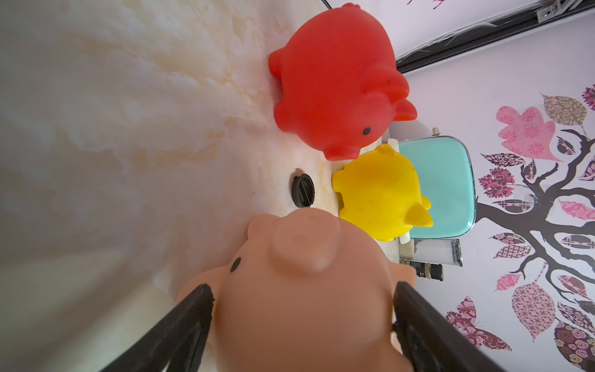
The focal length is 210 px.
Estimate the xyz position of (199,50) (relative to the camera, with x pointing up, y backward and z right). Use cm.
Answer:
(7.8, -13.7, -6.6)

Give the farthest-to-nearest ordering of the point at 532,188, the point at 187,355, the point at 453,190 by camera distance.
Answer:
the point at 532,188 → the point at 453,190 → the point at 187,355

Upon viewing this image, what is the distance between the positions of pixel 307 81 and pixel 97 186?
143mm

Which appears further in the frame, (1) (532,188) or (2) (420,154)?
(1) (532,188)

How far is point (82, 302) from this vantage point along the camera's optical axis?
83 mm

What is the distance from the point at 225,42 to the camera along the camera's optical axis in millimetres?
155

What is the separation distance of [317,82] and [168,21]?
0.329 ft

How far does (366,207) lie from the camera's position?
10.40 inches

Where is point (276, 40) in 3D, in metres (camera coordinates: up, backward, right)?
(0.130, -0.210, -0.023)

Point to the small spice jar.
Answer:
(421, 269)

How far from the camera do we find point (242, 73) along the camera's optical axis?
0.550 feet

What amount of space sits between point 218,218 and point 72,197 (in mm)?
69

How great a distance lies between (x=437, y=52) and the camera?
2.217 feet

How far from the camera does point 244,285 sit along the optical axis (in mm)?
88

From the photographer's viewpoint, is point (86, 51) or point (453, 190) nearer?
point (86, 51)

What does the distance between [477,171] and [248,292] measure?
823mm

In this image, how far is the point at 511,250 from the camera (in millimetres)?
638

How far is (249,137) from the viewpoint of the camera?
0.551 feet
